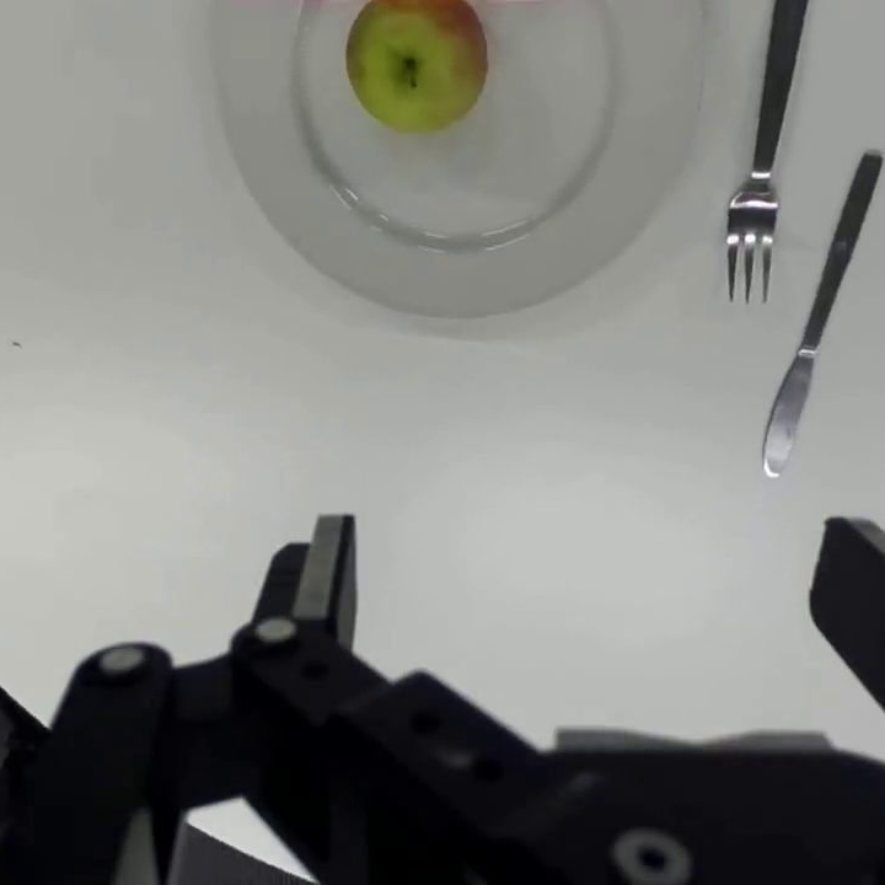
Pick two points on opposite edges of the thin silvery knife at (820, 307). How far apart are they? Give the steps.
Real size ≈ 20.4 cm
Opposite edges: (767, 475), (870, 152)
Size in the image = sqrt((870 - 767)^2 + (475 - 152)^2) = 339 px
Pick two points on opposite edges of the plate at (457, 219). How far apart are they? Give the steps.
Real size ≈ 24.6 cm
Opposite edges: (235, 159), (686, 159)
Size in the image = 686 - 235 = 451 px
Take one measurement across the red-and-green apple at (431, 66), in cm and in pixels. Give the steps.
Real size ≈ 6.6 cm
Opposite edges: (347, 66), (487, 66)
Size in the image = 487 - 347 = 140 px
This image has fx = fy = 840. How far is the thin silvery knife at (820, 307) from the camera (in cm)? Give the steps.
Depth = focal length * real size / size in the image = 840 * 20.4 / 339 = 50.5 cm
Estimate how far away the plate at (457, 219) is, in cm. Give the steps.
Depth = focal length * real size / size in the image = 840 * 24.6 / 451 = 45.8 cm
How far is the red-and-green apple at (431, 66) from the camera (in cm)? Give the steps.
Depth = focal length * real size / size in the image = 840 * 6.6 / 140 = 39.6 cm
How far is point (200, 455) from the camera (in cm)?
63.7
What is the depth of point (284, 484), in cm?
63.6
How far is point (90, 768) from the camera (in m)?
0.090
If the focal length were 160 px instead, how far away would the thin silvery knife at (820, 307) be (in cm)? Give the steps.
Depth = focal length * real size / size in the image = 160 * 20.4 / 339 = 9.6 cm
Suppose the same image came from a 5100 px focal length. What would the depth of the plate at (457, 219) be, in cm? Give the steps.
Depth = focal length * real size / size in the image = 5100 * 24.6 / 451 = 278.2 cm
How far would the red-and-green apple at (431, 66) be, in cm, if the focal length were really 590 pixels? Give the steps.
Depth = focal length * real size / size in the image = 590 * 6.6 / 140 = 27.8 cm
